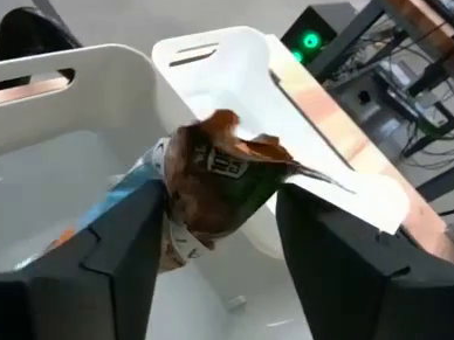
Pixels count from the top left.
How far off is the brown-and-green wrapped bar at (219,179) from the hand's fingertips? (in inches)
0.8in

